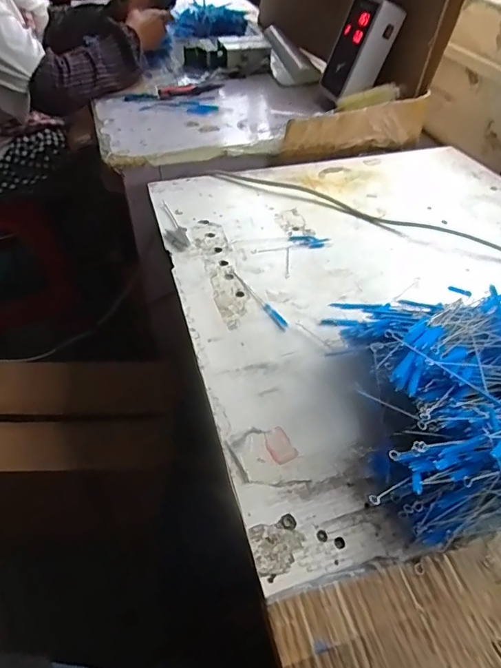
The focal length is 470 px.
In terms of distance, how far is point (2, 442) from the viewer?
0.892 m

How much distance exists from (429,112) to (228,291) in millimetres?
823

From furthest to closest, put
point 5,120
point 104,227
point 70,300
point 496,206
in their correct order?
point 70,300, point 104,227, point 5,120, point 496,206

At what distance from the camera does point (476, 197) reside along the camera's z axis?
0.776m

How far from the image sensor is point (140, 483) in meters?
0.832

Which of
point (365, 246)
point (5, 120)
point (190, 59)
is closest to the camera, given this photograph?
point (365, 246)

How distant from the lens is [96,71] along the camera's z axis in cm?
96.7

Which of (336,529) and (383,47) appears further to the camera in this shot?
(383,47)

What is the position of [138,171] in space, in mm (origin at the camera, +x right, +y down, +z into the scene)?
(-194, -281, 808)

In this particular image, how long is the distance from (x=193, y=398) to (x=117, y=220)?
2.510 ft

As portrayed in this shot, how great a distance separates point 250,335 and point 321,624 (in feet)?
0.967

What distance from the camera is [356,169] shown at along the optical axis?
852 millimetres

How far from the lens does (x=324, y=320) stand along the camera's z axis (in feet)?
1.806

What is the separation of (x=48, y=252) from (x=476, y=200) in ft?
4.164

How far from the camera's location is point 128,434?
901 millimetres

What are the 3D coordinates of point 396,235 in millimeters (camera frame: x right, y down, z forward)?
(216, -147, 691)

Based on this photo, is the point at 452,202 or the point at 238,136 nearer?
the point at 452,202

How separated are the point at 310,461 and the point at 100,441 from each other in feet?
1.939

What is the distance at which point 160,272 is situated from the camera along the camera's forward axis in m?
0.990

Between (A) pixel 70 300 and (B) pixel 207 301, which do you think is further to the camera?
(A) pixel 70 300

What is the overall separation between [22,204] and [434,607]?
1307 mm

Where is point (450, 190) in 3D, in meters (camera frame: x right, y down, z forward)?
(0.337, -0.242, 0.783)

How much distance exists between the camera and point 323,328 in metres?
0.546
